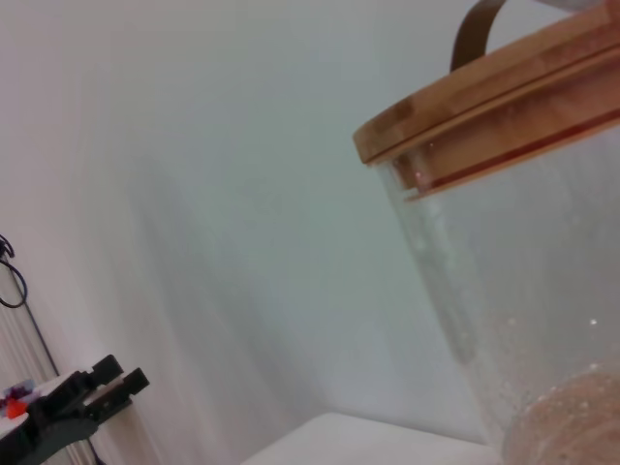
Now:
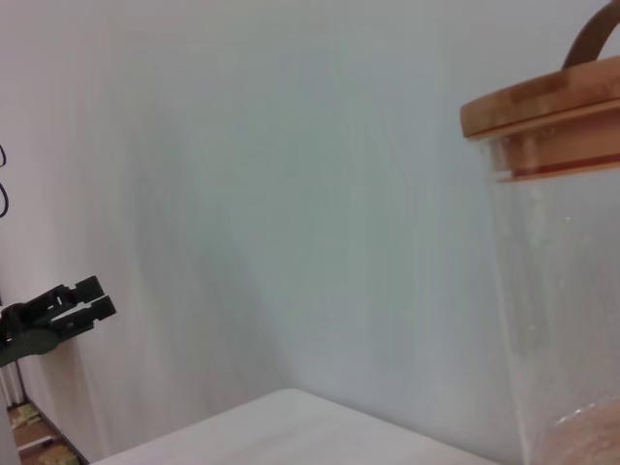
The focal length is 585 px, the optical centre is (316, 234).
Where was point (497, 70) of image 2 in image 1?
[440, 71]
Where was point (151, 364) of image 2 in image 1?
[200, 412]
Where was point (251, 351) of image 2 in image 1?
[284, 383]
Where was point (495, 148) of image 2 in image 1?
[391, 171]
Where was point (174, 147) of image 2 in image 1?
[174, 201]
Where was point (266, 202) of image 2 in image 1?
[266, 237]
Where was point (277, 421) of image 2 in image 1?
[317, 449]
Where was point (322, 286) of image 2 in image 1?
[333, 308]
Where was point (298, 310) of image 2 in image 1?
[317, 335]
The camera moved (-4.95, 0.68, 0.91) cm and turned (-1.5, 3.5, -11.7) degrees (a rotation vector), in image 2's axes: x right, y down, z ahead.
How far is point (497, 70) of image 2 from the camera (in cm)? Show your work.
Same point in image 1: (440, 71)
Lens distortion: small
With the camera's turn undone = (440, 71) rotated by (1.5, -3.5, 11.7) degrees = (436, 82)
Disparity in x = 436 - 497 = -61 px
Pixels from centre = 436 - 316 = 120 px
Depth = (focal length · move right - pixels from centre · move ahead) / disparity = (585 · (-4.95) - 120 · 0.91) / (-61) = (-2895.75 - 109.2) / (-61) = -3004.95 / (-61) = 49.3 cm
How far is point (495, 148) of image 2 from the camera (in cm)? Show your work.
Same point in image 1: (391, 171)
Lens distortion: small
With the camera's turn undone = (391, 171) rotated by (1.5, -3.5, 11.7) degrees = (368, 169)
Disparity in x = 368 - 495 = -127 px
Pixels from centre = 368 - 316 = 52 px
Depth = (focal length · move right - pixels from centre · move ahead) / disparity = (585 · (-4.95) - 52 · 0.91) / (-127) = (-2895.75 - 47.32) / (-127) = -2943.07 / (-127) = 23.2 cm
